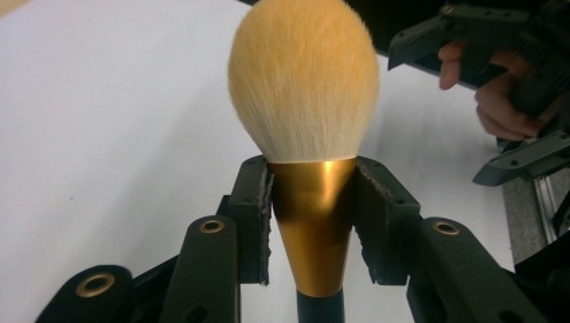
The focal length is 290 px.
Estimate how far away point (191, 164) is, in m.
0.229
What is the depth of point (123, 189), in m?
0.207
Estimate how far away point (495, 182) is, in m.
0.141
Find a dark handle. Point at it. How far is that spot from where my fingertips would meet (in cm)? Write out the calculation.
Where the fingertips would meet: at (311, 178), depth ≈ 11.2 cm
Dark handle: at (320, 307), depth ≈ 8.5 cm
Forward = object depth − fingertip depth = 8.5 − 11.2 = -2.7 cm
Right of the fingertips ≈ 0.0 cm
Down from the fingertips ≈ 3.6 cm
Total distance = √(forward² + right² + down²) = √((-2.7)² + 0.0² + 3.6²) = 4.5 cm
